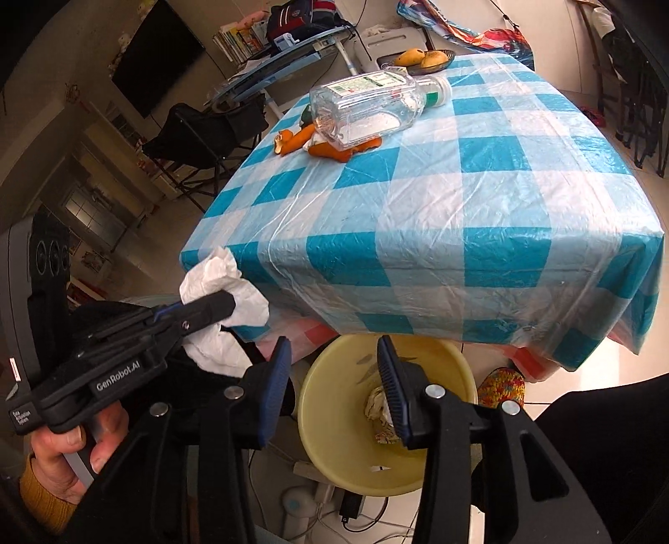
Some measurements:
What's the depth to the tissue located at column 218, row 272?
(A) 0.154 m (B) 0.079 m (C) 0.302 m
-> A
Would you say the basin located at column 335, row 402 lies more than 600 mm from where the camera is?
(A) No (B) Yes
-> A
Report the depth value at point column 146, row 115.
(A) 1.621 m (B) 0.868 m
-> A
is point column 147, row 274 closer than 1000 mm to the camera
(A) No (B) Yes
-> A
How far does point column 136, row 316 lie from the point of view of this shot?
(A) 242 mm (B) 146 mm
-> B
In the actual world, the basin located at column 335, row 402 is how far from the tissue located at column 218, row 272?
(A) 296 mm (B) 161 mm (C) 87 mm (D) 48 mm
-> A
